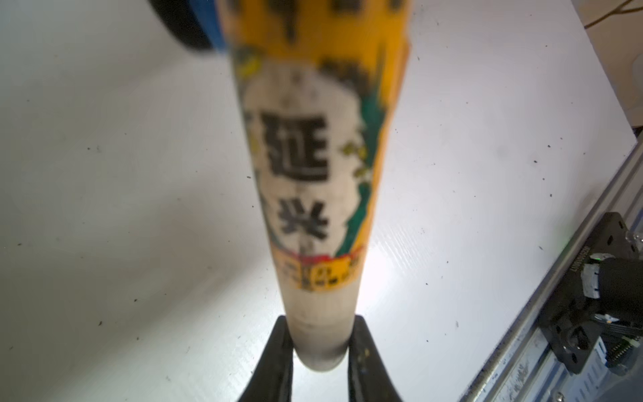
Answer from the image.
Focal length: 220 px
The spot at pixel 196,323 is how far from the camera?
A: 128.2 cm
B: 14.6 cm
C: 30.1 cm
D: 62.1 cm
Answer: B: 14.6 cm
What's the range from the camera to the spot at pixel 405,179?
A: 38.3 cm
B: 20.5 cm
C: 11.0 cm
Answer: B: 20.5 cm
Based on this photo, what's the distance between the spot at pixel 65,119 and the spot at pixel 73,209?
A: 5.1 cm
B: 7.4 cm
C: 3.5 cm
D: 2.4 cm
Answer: A: 5.1 cm
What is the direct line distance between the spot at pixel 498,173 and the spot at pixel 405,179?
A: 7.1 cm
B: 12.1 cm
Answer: B: 12.1 cm
